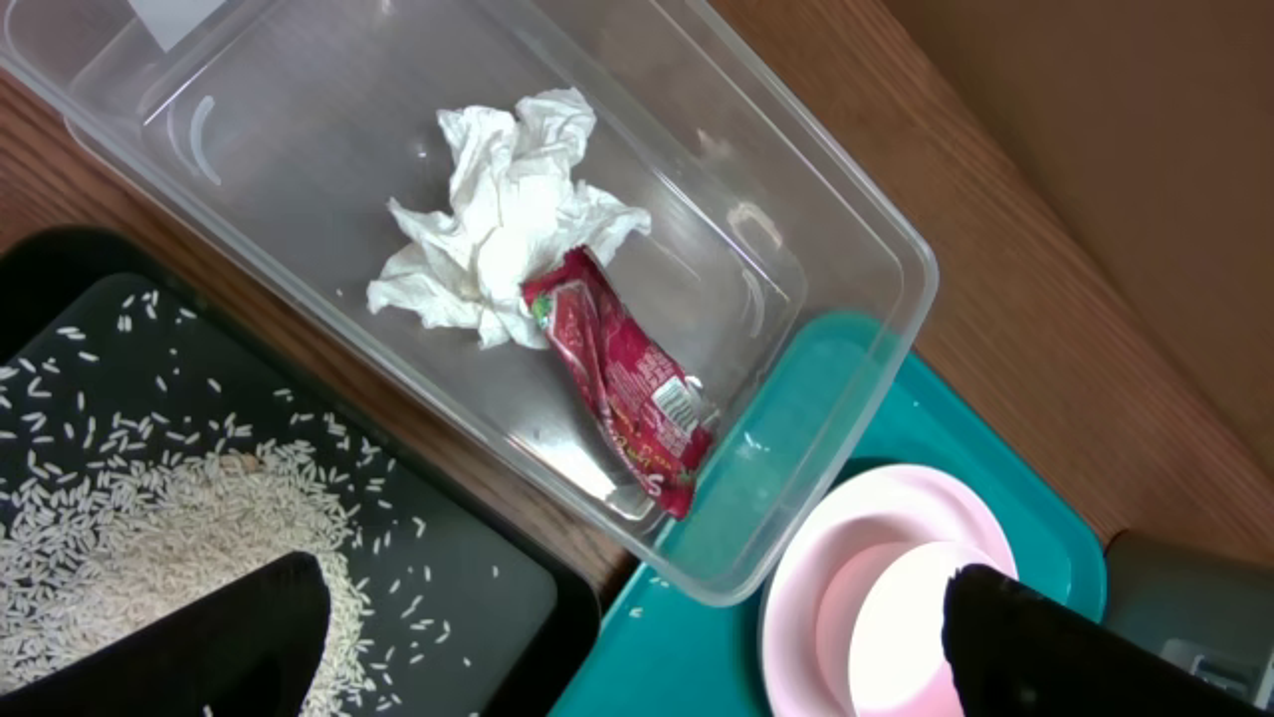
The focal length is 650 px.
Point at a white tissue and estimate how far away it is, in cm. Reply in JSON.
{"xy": [528, 218], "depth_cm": 27.7}
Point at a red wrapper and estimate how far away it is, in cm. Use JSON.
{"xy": [639, 395], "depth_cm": 31.7}
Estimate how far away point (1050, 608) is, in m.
0.08
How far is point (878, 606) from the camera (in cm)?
33.1
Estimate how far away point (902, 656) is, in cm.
34.2
